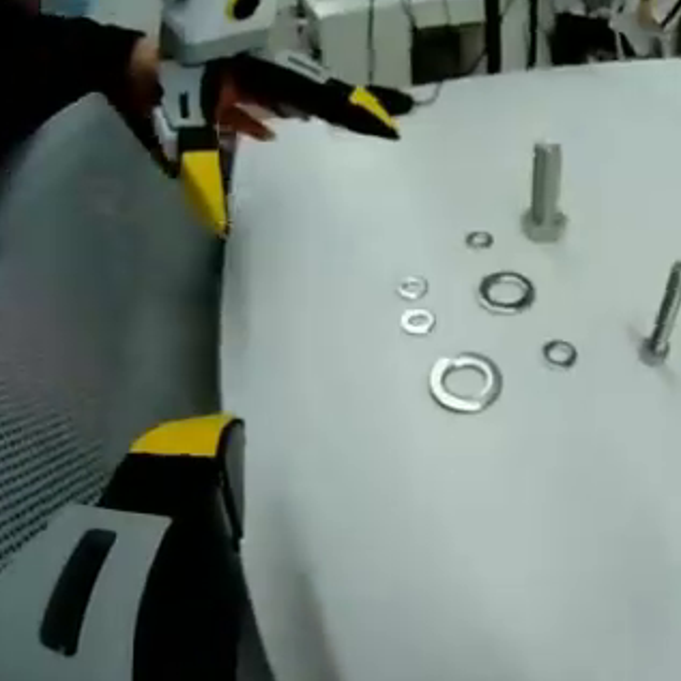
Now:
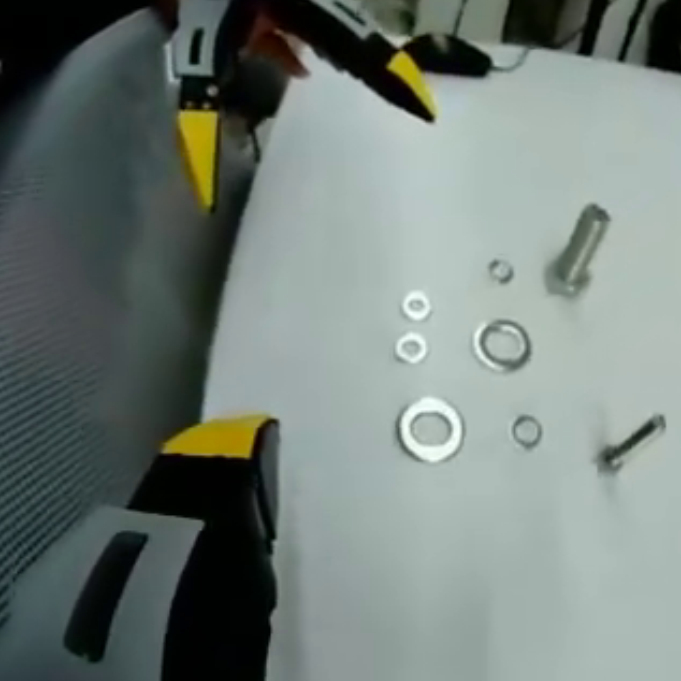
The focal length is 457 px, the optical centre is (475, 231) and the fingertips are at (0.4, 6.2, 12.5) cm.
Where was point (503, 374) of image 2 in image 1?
[516, 314]
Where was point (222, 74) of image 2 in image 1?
[212, 124]
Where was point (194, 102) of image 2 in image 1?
[192, 147]
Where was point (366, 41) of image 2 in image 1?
[325, 86]
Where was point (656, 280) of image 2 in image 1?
[626, 210]
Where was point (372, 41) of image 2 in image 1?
[331, 85]
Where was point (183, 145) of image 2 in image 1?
[191, 178]
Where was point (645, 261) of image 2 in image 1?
[610, 198]
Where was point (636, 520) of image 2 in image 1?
out of view
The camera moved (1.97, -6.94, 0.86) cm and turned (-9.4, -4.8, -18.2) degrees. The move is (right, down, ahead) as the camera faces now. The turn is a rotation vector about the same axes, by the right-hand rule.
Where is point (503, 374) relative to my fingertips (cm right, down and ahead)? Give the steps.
Same point in image 1: (516, 314)
Lens distortion: small
Without the rotation = (516, 314) rotated by (9.4, 4.8, 18.2) degrees = (537, 254)
Disparity in y = 254 − 374 = -120 px
Pixels from centre = 254 − 231 = 23 px
Depth = (focal length × move down − pixels from centre × move ahead) ÷ disparity = (457 × (-6.94) − 23 × 0.86) ÷ (-120) = (-3171.58 − 19.78) ÷ (-120) = -3191.36 ÷ (-120) = 26.6 cm
Right of the camera ≈ 1.7 cm
Down from the camera ≈ 8.6 cm
From the fingertips = (right, down, depth) − fingertips = (1.7, 8.6, 26.6) − (0.4, 6.2, 12.5) = (1.3, 2.4, 14.1) cm
Between the fingers? no
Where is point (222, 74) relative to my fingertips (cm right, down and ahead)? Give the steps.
Same point in image 1: (212, 124)
Lens distortion: too large to triangulate
Depth by eye ≈ 19.8 cm
Right of the camera ≈ -13.0 cm
Down from the camera ≈ -8.1 cm
From the fingertips = (right, down, depth) − fingertips = (-13.0, -8.1, 19.8) − (0.4, 6.2, 12.5) = (-13.4, -14.3, 7.3) cm
Between the fingers? no
